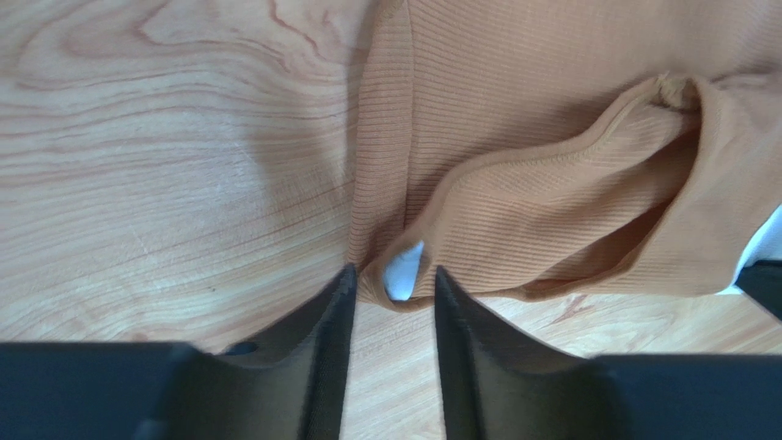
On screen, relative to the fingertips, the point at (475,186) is higher.
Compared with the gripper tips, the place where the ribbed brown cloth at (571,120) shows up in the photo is higher.
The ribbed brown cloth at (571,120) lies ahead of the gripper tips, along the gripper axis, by 2.4 in.
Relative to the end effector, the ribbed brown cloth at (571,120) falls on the right.
